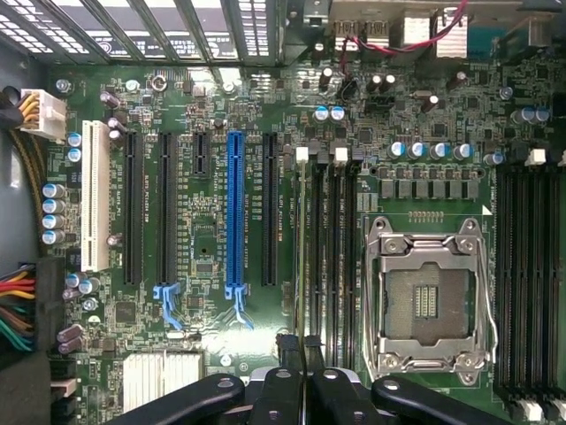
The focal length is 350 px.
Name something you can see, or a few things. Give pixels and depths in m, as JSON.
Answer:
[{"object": "socket", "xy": [430, 297], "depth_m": 0.211}]

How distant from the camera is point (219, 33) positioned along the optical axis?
176mm

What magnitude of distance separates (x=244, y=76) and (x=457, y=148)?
0.14 meters

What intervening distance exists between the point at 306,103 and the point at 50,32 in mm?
140

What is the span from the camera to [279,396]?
87 millimetres

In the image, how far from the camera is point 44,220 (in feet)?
0.66

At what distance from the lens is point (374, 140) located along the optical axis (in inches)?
8.39

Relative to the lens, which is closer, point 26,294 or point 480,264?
point 26,294

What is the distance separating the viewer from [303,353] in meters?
0.12

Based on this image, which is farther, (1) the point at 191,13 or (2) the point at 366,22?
(2) the point at 366,22

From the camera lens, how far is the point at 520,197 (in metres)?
0.21

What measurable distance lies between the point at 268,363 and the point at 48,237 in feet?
0.49

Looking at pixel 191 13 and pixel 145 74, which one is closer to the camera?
pixel 191 13

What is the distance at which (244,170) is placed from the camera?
0.693 feet

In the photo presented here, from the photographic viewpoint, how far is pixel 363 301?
21.1 centimetres

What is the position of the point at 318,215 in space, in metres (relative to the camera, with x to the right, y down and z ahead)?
(0.022, -0.001, 0.211)

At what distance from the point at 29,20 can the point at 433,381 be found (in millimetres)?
295

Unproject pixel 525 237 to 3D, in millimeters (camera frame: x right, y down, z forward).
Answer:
(150, 13, 212)
